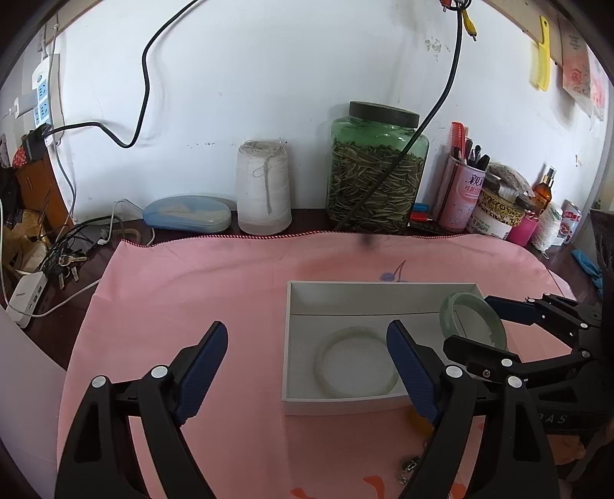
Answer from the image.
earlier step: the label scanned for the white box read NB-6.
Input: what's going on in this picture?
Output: black robot grippers are over a table with a pink cloth, where an open white box holds a pale ring and another ring is held near it, with jars and other items along the wall behind.
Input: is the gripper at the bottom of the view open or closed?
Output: it's open
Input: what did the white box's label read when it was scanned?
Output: it read NB-6
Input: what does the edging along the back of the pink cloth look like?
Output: it has a thin, dark red and white trim that looks like twisted cord.
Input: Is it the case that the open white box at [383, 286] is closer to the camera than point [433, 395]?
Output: No
